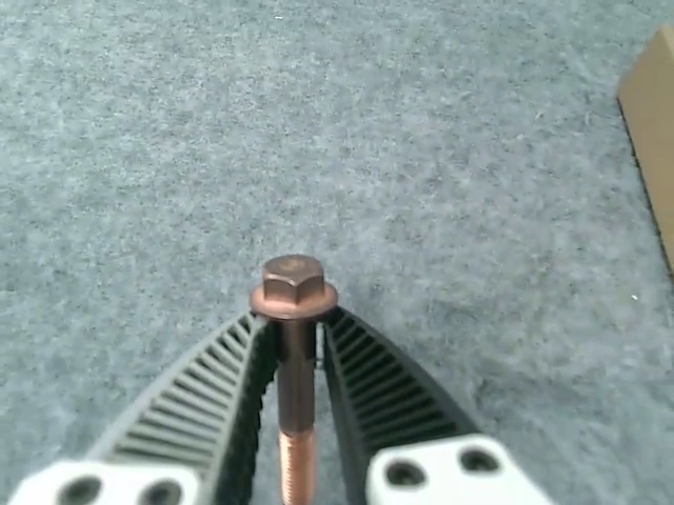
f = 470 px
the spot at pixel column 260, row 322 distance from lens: 4.5 inches
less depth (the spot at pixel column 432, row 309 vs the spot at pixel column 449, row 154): the spot at pixel column 432, row 309
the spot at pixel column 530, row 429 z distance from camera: 6.2 inches
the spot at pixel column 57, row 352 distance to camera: 6.4 inches
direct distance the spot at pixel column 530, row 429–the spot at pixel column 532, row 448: 0.2 inches
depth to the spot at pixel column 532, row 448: 6.1 inches
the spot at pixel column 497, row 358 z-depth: 6.7 inches
